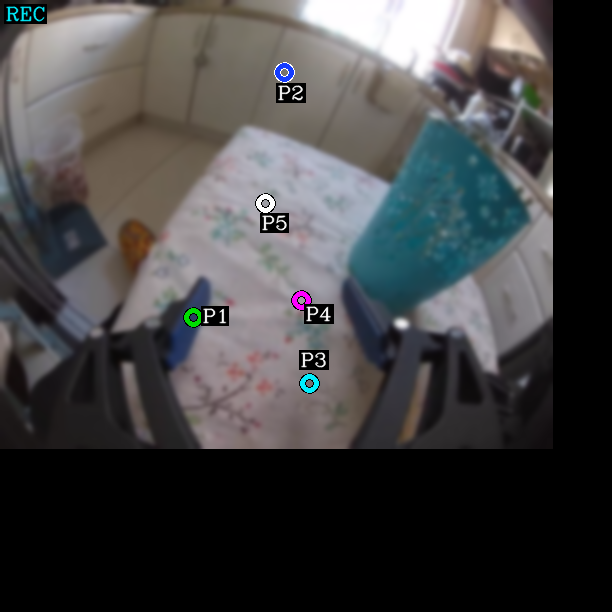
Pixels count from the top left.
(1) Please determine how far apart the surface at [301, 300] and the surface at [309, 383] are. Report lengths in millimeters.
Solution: 66mm
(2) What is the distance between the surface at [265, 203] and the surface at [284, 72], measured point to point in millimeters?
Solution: 903mm
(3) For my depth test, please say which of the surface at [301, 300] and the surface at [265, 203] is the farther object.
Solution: the surface at [265, 203]
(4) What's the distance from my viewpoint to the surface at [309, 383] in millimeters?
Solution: 110mm
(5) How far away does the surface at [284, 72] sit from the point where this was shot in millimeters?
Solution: 806mm
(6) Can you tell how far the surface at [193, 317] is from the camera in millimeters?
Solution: 87mm
